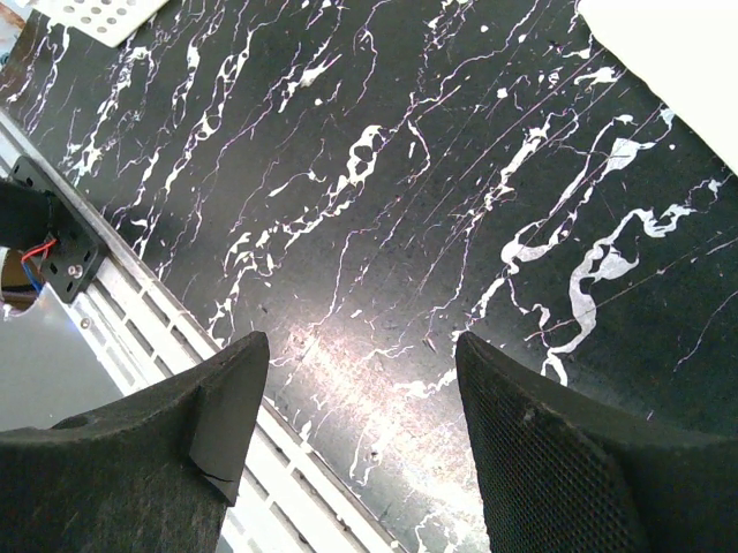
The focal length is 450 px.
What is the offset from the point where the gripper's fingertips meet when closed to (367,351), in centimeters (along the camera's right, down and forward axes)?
(0.1, 2.6, 14.3)

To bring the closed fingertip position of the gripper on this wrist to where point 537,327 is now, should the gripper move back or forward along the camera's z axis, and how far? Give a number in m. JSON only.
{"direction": "forward", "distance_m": 0.100}

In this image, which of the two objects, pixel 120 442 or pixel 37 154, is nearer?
pixel 120 442

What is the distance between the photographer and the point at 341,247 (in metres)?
0.312

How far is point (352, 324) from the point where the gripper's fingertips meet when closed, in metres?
0.152

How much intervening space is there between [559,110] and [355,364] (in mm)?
198

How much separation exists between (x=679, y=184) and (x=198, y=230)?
334 mm

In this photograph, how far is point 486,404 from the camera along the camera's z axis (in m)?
0.112

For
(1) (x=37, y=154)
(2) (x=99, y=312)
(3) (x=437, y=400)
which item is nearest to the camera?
(3) (x=437, y=400)

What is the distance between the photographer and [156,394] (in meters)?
0.089

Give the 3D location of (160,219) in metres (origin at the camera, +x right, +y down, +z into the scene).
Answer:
(-0.184, -0.055, 0.397)

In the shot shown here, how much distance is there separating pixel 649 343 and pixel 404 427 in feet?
0.466

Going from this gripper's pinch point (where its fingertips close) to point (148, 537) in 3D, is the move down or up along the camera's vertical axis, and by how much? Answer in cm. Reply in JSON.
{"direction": "down", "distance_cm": 2.1}

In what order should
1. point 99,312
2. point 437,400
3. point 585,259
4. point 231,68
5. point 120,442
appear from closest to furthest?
point 120,442 → point 585,259 → point 437,400 → point 231,68 → point 99,312

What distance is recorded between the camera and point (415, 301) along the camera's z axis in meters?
0.283

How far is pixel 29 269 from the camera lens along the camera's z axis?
0.453 m

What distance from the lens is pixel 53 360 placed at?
0.431 metres

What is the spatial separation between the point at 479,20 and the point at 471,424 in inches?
10.60

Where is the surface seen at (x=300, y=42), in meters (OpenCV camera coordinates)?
(-0.055, -0.190, 0.356)

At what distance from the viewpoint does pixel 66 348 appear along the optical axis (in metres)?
0.425

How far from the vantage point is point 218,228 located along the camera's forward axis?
36.5cm

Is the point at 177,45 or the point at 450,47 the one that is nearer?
the point at 450,47

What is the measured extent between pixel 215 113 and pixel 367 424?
287mm

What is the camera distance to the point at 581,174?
251mm

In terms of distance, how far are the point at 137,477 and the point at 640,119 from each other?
0.910ft

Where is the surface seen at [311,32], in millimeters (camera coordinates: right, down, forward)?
(-45, -195, 352)

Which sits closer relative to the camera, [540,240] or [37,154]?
[540,240]
